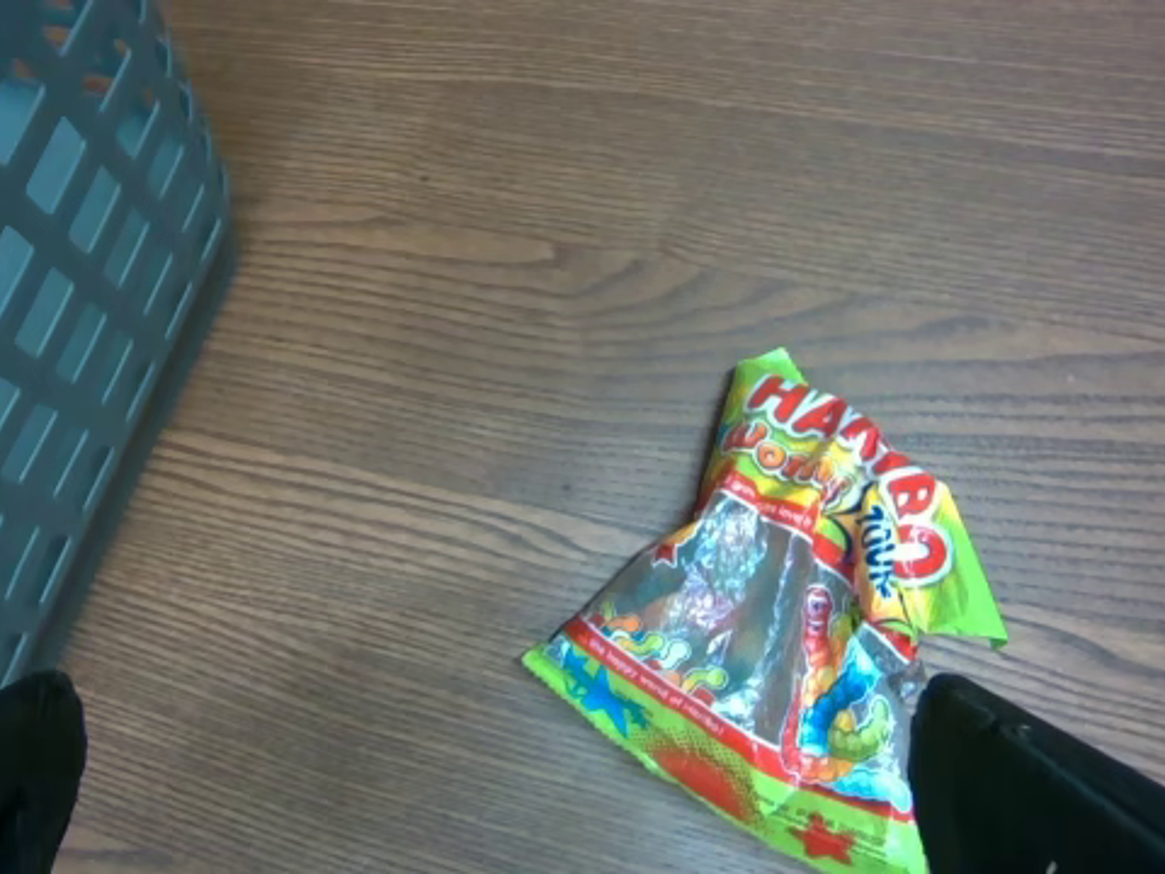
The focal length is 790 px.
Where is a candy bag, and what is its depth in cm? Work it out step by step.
Position in the image: (734, 663)
Edges: (700, 796), (933, 480)
Size in pixels = sqrt((933 - 700)**2 + (796 - 480)**2) = 393 px
Real size ~ 13.4 cm
Distance from the camera = focal length * real size / size in pixels = 790 * 13.4 / 393 = 26.9 cm
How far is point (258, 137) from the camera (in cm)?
39.7
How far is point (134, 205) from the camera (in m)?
0.263
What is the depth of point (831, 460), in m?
0.280
